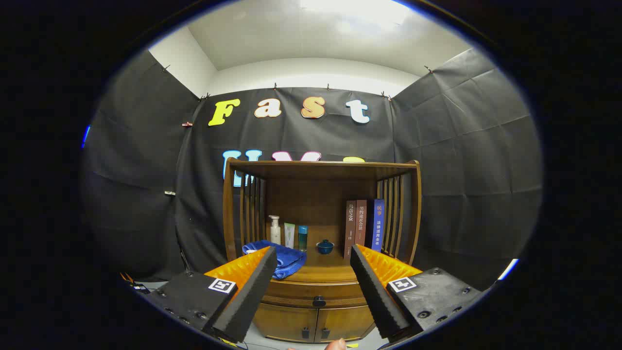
foreground pick, the blue towel at (284, 260) vs the spot at (348, 147) = The blue towel at (284, 260)
the spot at (221, 189) observed depth = 100.1 cm
nearer to lens (the countertop at (324, 270) / the white pump bottle at (275, 229)) = The countertop
the spot at (397, 241) depth (from camera) = 44.9 cm
the spot at (407, 114) depth = 104.8 cm
the wooden cabinet at (320, 194) depth from viewpoint = 72.0 cm
depth of the teal bottle at (303, 236) = 60.9 cm
